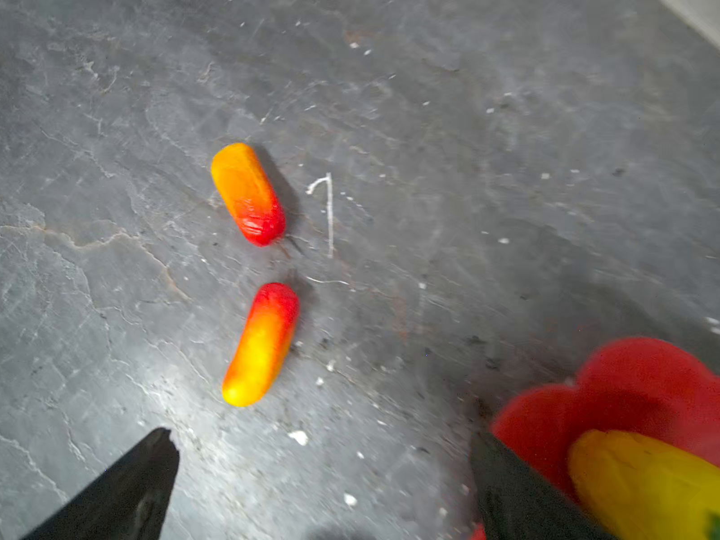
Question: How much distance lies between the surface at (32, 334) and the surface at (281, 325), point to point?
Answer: Straight line: 20 centimeters.

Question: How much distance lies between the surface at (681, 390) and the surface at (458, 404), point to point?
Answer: Straight line: 13 centimeters.

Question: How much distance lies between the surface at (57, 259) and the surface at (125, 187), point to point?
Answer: Straight line: 8 centimeters.

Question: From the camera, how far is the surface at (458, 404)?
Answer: 24 centimeters.

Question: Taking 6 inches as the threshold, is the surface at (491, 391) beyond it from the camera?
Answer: Yes

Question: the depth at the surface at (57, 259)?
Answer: About 22 centimeters from the camera.

